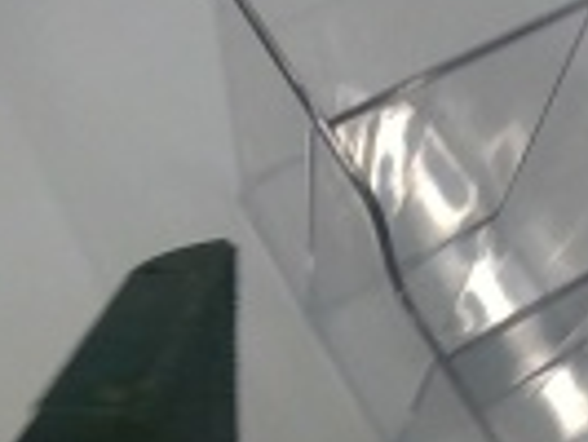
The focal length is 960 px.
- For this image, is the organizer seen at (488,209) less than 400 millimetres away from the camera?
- Yes.
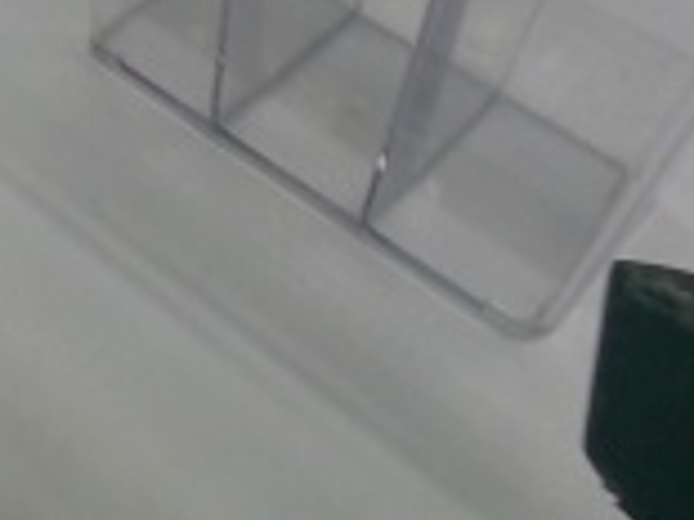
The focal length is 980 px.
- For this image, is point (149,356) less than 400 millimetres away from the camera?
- Yes.
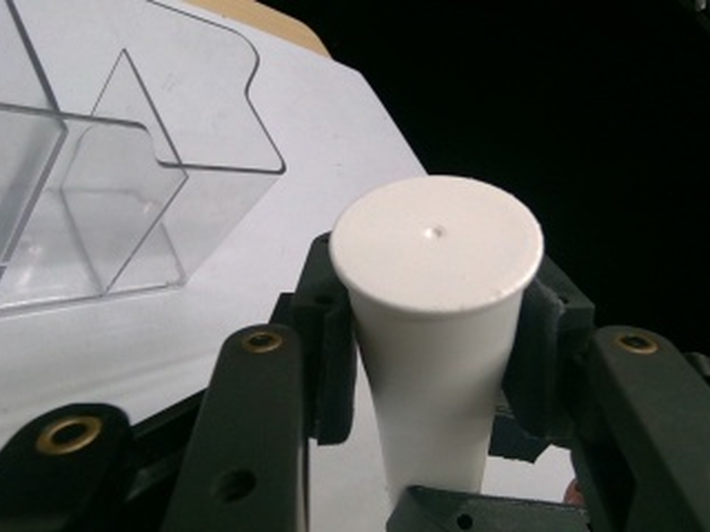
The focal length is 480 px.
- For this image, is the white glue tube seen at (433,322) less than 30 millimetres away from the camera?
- No.
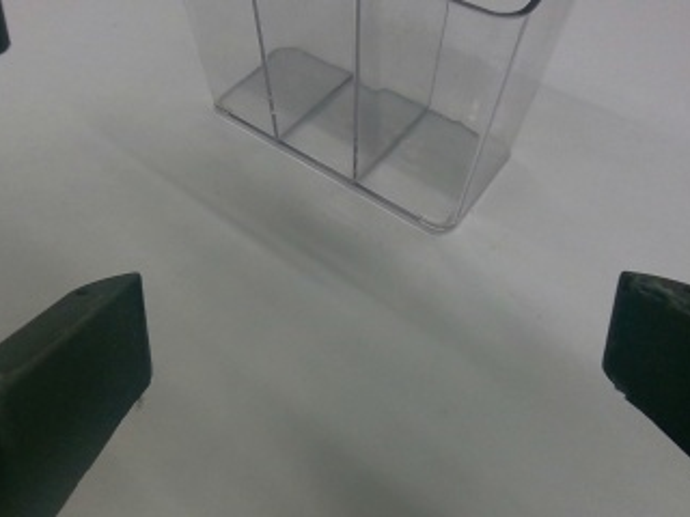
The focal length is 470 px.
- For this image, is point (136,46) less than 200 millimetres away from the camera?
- No.
